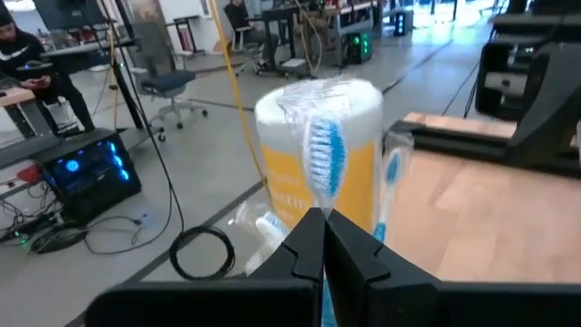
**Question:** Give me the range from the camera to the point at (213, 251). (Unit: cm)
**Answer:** 154.7

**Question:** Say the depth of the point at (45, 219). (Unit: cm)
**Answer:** 193.0

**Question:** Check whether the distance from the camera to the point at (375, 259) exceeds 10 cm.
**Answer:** no

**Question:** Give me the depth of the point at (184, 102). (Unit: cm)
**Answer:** 366.8

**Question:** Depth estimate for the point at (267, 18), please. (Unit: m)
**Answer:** 4.041

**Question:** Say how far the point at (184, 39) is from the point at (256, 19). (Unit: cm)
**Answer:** 250.0

